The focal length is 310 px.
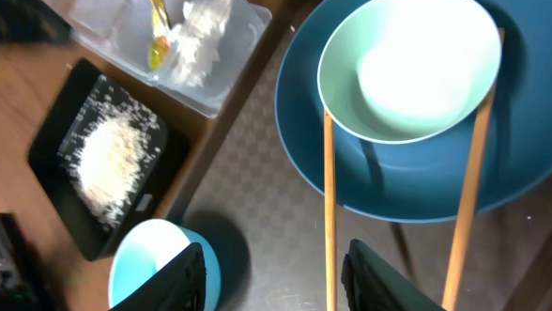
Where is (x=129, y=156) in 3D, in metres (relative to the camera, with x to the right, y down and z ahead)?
(-0.197, 0.001, 0.404)

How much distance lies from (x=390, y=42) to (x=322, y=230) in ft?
0.551

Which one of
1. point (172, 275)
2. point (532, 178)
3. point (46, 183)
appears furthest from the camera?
point (46, 183)

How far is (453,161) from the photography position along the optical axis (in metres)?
0.232

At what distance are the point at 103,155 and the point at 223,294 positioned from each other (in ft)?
0.891

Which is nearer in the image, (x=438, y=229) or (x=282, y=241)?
(x=438, y=229)

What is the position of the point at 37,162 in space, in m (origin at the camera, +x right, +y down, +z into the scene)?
(-0.376, 0.010, 0.467)

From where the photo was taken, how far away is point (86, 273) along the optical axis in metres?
0.395

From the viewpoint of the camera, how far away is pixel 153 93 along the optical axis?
16.28 inches

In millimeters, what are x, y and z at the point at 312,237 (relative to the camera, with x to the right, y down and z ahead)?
(32, 72, 270)

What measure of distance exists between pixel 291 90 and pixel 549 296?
226mm

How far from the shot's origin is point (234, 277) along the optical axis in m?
0.295

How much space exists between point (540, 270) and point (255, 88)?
27.9 centimetres

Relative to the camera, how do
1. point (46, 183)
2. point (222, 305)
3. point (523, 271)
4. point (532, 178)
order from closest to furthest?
point (532, 178)
point (523, 271)
point (222, 305)
point (46, 183)

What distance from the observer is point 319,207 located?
10.77 inches

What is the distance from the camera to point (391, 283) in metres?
0.067

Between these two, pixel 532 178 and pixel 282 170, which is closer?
pixel 532 178

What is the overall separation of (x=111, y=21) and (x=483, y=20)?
0.508m

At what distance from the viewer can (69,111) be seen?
1.557 feet

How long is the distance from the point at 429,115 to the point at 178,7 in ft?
1.213

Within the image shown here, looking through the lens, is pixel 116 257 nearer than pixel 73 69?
Yes

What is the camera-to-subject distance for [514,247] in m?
0.206

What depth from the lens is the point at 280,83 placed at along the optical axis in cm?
26.1
